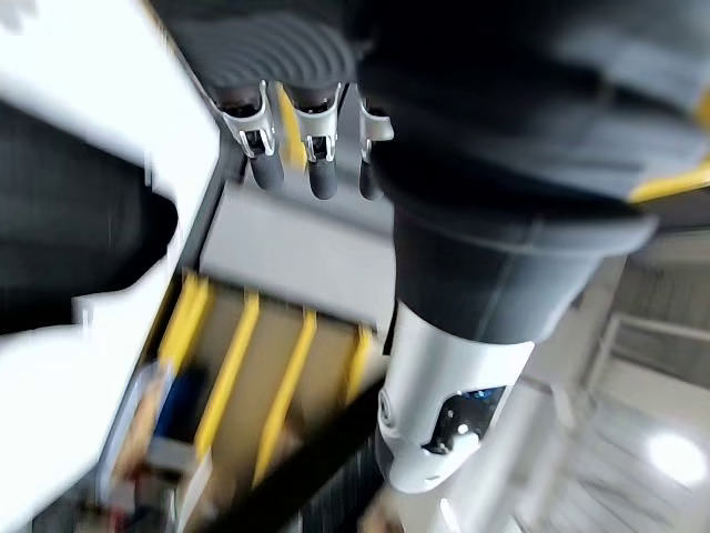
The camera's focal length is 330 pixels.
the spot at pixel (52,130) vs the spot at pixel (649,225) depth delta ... 116 millimetres
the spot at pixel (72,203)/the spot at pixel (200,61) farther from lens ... The spot at pixel (72,203)
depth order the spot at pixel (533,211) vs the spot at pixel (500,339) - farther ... The spot at pixel (500,339)
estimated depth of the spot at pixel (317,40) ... 63 millimetres
